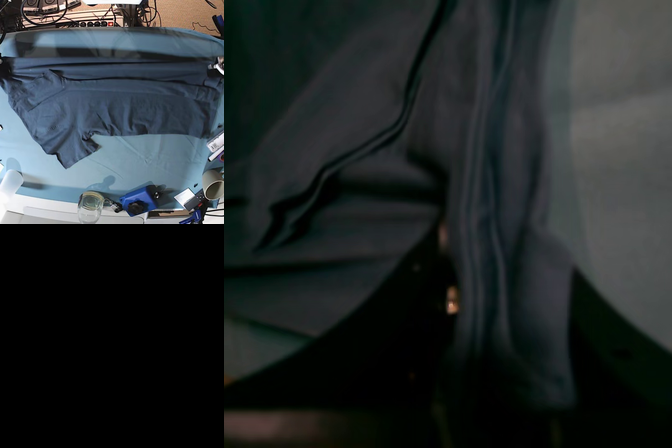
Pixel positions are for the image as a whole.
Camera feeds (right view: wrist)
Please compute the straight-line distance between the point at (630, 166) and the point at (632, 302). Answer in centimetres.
Approx. 4.7 cm.
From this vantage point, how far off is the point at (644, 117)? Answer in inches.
Approx. 4.4 in.
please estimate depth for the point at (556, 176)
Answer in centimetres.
Approx. 12.3 cm.
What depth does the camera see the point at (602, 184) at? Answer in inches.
Approx. 4.6 in.
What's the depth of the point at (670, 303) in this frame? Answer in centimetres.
Approx. 10.4 cm.
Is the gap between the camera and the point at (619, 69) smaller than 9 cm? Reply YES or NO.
NO.
